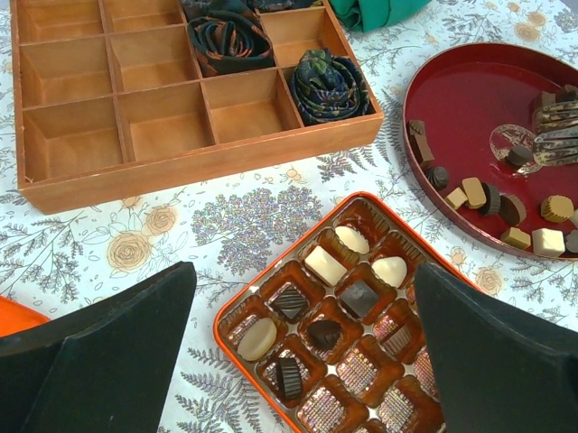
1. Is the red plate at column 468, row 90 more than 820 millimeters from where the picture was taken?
no
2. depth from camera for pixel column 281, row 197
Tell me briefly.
About 405 millimeters from the camera.
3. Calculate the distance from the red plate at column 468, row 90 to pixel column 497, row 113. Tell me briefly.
Looks like 47 millimeters.
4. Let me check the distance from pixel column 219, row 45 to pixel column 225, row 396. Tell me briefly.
~339 millimeters
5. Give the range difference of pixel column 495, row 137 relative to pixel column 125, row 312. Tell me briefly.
About 359 millimeters further away.
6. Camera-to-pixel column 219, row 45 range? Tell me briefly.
I'd estimate 408 millimeters.
